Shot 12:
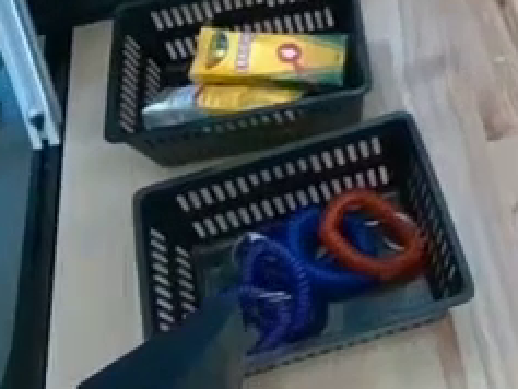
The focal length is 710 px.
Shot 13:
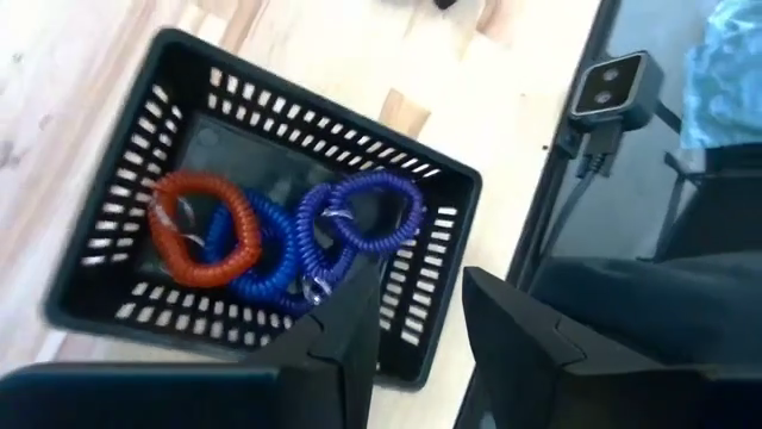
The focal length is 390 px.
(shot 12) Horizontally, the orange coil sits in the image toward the right.
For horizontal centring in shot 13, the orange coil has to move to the right.
